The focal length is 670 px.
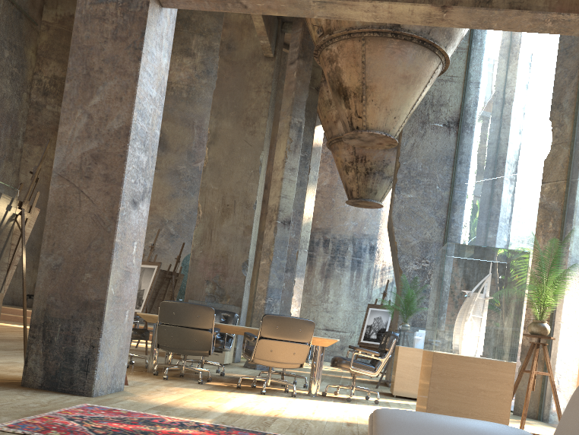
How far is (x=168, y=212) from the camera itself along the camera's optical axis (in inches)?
764

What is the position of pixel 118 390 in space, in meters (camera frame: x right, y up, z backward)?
(-1.50, -1.50, -5.64)

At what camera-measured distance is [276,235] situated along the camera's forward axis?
11346 millimetres

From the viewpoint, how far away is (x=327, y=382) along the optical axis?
10196 millimetres

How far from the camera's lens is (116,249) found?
534cm

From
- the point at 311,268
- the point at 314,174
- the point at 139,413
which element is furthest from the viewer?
the point at 311,268

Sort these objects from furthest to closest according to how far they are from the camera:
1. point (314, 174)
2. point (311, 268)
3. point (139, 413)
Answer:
point (311, 268), point (314, 174), point (139, 413)

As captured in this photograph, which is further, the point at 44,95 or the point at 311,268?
the point at 44,95

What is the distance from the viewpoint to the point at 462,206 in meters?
24.7

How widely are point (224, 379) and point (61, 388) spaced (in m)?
3.46

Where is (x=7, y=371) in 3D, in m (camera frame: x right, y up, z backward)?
(-2.63, -1.42, -6.01)

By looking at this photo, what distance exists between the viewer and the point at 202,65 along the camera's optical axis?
66.5 feet

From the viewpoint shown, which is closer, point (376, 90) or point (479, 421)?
point (479, 421)

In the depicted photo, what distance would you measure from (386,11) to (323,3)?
1.64 feet

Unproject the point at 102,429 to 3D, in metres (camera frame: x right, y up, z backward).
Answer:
(-1.10, -1.24, -3.78)

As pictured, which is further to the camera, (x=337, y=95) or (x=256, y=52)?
(x=256, y=52)

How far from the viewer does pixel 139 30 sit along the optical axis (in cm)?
558

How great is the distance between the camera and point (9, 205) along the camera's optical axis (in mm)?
51710

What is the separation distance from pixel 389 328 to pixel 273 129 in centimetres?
867

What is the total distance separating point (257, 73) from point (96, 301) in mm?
8354

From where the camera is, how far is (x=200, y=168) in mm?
19935

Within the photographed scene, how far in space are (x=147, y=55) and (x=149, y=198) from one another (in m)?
1.21

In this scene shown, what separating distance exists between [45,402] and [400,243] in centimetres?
791
